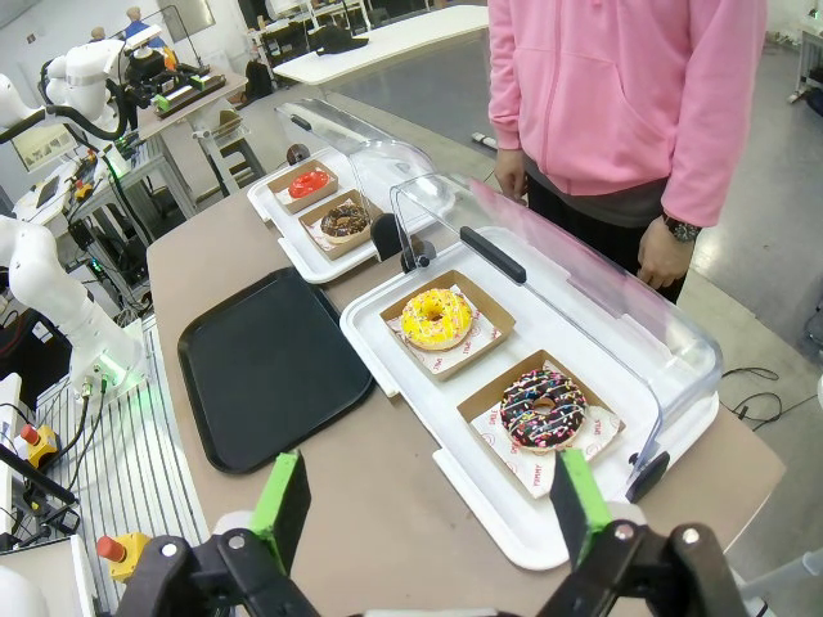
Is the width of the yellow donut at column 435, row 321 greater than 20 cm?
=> nope
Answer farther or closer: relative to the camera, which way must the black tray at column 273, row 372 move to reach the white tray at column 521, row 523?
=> closer
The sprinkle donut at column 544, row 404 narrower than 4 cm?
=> nope
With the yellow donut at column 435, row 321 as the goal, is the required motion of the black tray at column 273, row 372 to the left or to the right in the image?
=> right
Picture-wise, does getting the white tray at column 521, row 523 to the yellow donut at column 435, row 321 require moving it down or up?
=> up
